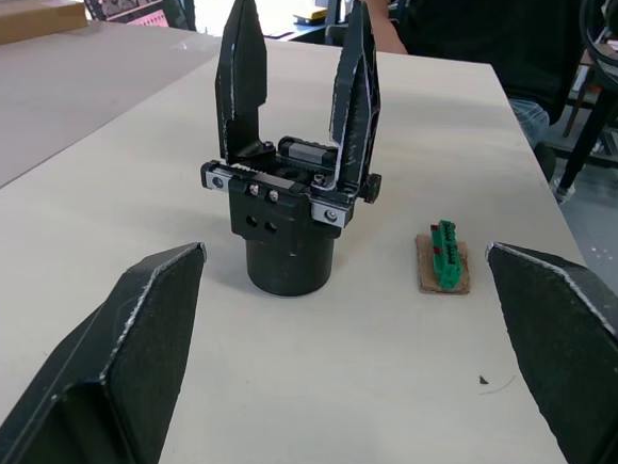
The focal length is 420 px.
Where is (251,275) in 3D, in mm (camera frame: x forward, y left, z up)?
(225, 30, -23)

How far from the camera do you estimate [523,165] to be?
0.361 metres

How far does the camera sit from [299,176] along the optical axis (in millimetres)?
192

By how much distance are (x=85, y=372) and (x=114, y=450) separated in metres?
0.015

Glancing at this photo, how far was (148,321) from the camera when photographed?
6.9cm

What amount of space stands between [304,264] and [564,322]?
142 millimetres

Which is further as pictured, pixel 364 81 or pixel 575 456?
pixel 364 81

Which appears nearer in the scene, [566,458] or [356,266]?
[566,458]

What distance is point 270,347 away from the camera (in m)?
0.194

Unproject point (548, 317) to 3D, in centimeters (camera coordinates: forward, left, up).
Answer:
(7.7, -4.5, -1.6)

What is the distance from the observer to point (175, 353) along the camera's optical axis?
81 mm

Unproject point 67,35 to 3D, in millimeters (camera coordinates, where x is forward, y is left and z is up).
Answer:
(599, 349, 283)

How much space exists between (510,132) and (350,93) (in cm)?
32.1

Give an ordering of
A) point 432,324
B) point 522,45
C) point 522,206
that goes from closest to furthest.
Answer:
point 432,324 < point 522,206 < point 522,45

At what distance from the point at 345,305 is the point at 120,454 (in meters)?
0.163

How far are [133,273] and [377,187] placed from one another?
0.138m

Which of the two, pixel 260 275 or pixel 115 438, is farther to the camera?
pixel 260 275

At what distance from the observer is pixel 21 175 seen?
0.961 ft

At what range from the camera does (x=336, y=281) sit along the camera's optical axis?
9.24 inches

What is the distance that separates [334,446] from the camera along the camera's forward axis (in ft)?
0.518

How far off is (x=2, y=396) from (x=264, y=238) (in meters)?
0.123

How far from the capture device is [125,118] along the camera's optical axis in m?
0.378

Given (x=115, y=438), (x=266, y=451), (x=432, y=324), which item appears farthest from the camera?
(x=432, y=324)
